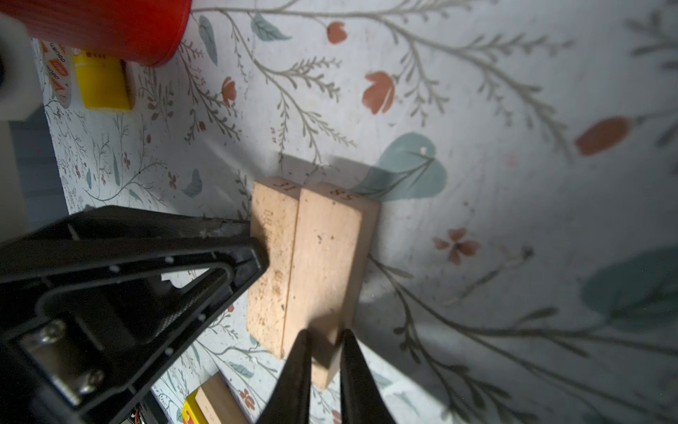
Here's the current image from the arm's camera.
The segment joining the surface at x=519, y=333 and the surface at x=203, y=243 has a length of 10.5 centimetres.
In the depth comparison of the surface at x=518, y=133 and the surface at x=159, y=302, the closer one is the surface at x=518, y=133.
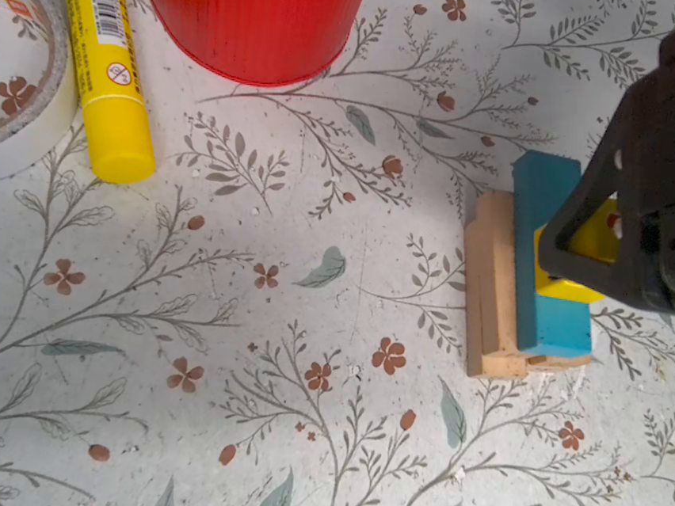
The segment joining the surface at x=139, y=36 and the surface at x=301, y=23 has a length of 8.3 centimetres.
